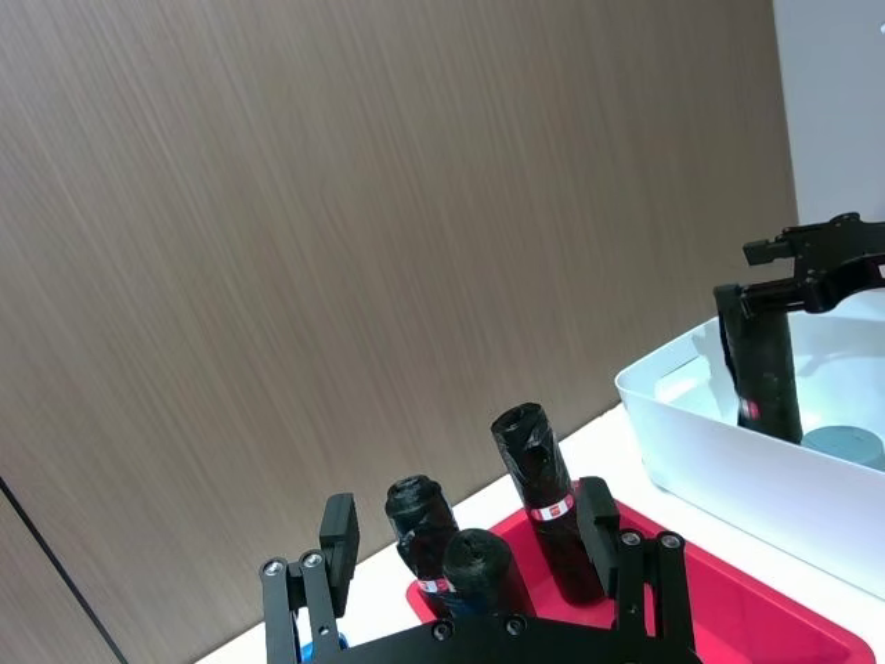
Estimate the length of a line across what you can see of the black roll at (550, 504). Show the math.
Real size ≈ 16.3 cm
Opposite edges: (512, 408), (590, 602)
Size in the image = √((590 − 512)² + (602 − 408)²) = 209 px
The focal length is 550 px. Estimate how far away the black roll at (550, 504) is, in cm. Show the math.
Distance = focal length × real size / size in the image = 550 × 16.3 / 209 = 42.9 cm
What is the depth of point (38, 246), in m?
0.419
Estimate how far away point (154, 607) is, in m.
0.488
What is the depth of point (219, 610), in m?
0.514
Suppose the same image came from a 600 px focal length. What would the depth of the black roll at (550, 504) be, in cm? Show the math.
Distance = focal length × real size / size in the image = 600 × 16.3 / 209 = 46.8 cm
